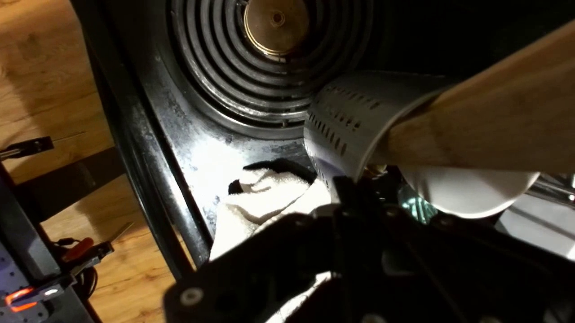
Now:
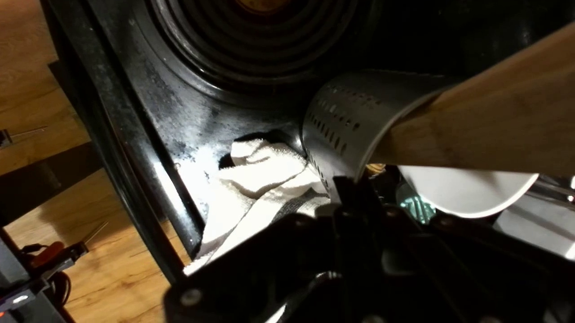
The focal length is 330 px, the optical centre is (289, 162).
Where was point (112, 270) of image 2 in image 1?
[138, 263]
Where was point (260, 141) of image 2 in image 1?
[266, 171]
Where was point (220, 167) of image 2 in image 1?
[229, 191]
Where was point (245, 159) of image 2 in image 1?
[250, 187]
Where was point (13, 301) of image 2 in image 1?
[45, 293]
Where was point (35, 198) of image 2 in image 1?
[73, 195]
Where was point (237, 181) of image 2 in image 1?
[242, 206]
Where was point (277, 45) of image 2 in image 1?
[288, 83]
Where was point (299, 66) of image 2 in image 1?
[308, 102]
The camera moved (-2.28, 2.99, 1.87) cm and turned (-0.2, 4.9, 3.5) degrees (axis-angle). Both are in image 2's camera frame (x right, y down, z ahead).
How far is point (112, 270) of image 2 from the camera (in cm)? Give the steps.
Match in image 1: (138, 263)
Lens distortion: small
Corrected for the turn = (138, 263) rotated by (0.2, -4.9, -3.5) degrees = (109, 276)
Disparity in y = 276 − 270 = 6 px, too small to triangulate
Estimated depth ≈ 127.7 cm
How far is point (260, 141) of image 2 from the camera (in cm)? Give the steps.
Match in image 1: (266, 171)
Lens distortion: small
Corrected for the turn = (266, 171) rotated by (0.2, -4.9, -3.5) degrees = (238, 172)
Disparity in y = 172 − 141 = 31 px
Pixels from centre = 172 − 162 = 10 px
Depth = (focal length × move down − pixels from centre × move ahead) / disparity = (330 × 2.99 − 10 × 1.87) / 31 = (986.7 − 18.7) / 31 = 968 / 31 = 31.2 cm
